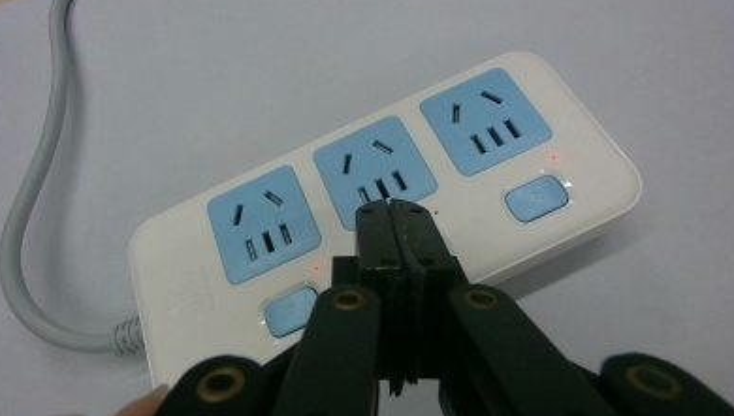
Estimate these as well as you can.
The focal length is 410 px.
(1) the depth at the surface at (629, 89) (meters)?
Solution: 0.17 m.
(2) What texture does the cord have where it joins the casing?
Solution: Ridged
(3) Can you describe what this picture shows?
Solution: A black robotic gripper is held over a white power strip with blue sockets and a grey cord, lying on a plain pale surface.
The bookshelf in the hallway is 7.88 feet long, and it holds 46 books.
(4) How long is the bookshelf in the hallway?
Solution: 7.88 feet
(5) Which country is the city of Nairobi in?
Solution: Kenya
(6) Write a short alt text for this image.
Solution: A dark gripper reaches toward a multi-socket extension block on a light tabletop.
(7) How far is the power strip near (347, 177) from where the picture was taken (meters)?
Solution: 0.14 m.
